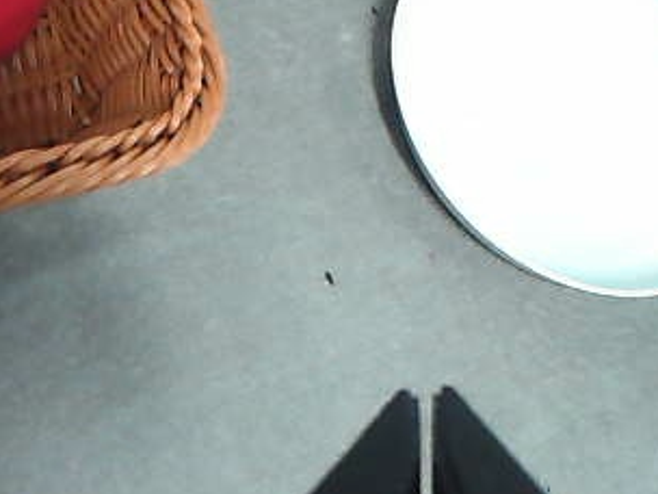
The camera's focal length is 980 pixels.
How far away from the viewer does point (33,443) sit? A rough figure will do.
Point (33,443) sits about 33 cm away.
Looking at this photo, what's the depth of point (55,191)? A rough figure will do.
Approximately 29 cm.
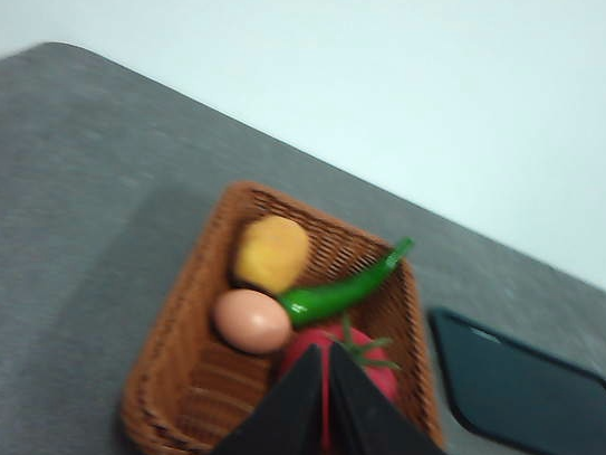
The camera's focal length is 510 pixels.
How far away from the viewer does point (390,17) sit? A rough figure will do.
Point (390,17) sits about 66 cm away.
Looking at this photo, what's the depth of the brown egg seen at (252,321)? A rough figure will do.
Approximately 36 cm.
